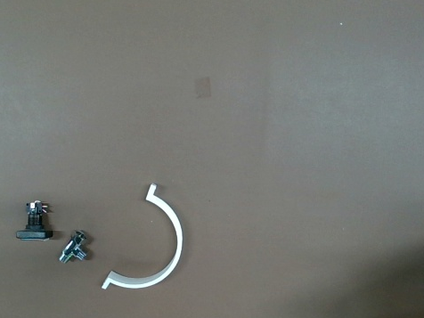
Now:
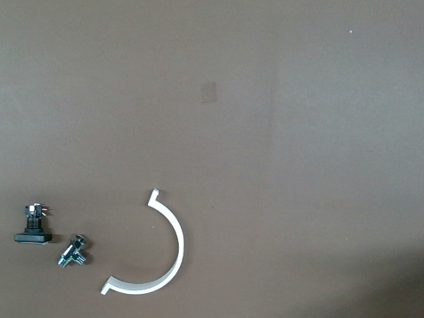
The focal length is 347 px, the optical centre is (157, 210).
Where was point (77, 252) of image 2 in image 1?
[77, 248]
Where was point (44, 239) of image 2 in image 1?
[45, 235]
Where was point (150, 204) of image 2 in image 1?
[148, 198]
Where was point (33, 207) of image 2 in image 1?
[34, 205]
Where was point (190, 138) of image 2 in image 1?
[185, 133]
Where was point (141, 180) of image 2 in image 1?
[138, 175]
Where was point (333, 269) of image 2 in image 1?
[331, 259]
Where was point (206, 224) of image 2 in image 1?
[203, 217]
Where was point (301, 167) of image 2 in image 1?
[296, 158]
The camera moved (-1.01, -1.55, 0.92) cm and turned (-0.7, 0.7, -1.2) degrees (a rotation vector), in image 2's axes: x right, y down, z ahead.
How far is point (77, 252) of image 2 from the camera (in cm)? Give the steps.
Same point in image 1: (77, 248)
Lens distortion: small
Without the rotation = (77, 248) rotated by (0.7, -0.7, 1.2) degrees = (72, 242)
Shift in y = 242 - 252 = -10 px
Pixels from centre = 242 - 210 = 32 px
Depth = (focal length * move down - pixels from centre * move ahead) / shift = (347 * (-1.55) - 32 * 0.92) / (-10) = (-537.85 - 29.44) / (-10) = -567.29 / (-10) = 56.7 cm
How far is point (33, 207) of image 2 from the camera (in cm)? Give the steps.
Same point in image 1: (34, 205)
Lens distortion: small
Without the rotation = (34, 205) rotated by (0.7, -0.7, 1.2) degrees = (29, 198)
Shift in y = 198 - 207 = -9 px, too small to triangulate
Estimated depth: about 55.2 cm
